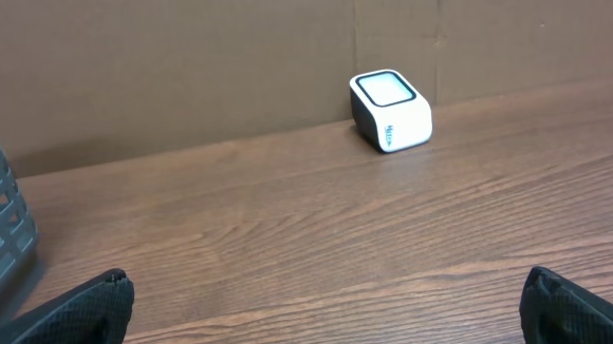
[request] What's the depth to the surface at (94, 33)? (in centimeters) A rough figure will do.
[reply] 53 cm
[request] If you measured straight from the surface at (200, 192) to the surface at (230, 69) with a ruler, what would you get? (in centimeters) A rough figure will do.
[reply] 23 cm
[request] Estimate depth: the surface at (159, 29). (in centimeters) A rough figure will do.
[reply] 54 cm
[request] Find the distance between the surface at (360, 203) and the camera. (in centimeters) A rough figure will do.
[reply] 41 cm
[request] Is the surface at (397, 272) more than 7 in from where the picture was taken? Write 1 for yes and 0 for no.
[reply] 1
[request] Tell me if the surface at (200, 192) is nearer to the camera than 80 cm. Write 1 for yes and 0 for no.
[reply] 1
